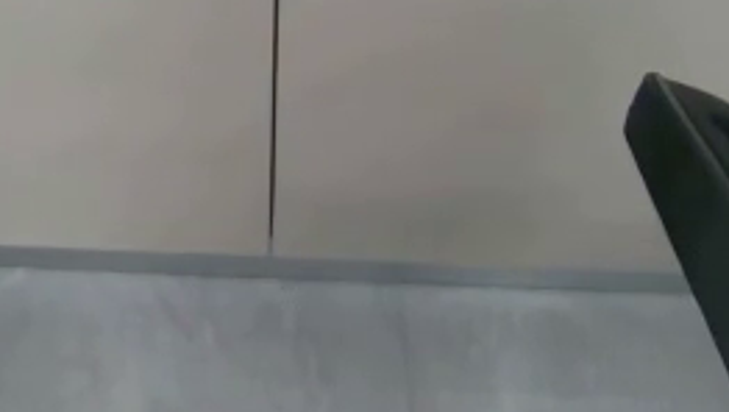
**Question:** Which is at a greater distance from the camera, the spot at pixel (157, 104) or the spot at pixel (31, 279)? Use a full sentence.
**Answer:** Of the pair the spot at pixel (157, 104) and the spot at pixel (31, 279), the one farther out is the spot at pixel (31, 279).

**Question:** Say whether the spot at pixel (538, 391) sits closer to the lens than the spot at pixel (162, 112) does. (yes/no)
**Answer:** No

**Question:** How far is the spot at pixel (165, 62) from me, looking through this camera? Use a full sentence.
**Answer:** The camera sees the spot at pixel (165, 62) at a depth of 54 centimeters.

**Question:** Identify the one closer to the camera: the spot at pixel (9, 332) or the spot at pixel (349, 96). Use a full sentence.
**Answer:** Checking the spot at pixel (9, 332) against the spot at pixel (349, 96), the one with less depth is the spot at pixel (349, 96).

